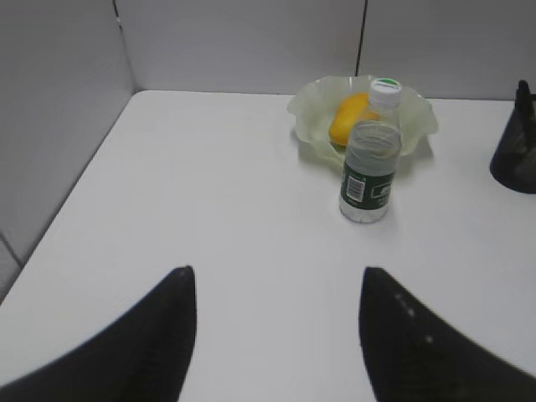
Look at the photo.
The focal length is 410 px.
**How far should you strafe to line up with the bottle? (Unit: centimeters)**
11 cm to the right

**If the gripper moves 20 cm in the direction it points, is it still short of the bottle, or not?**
Yes

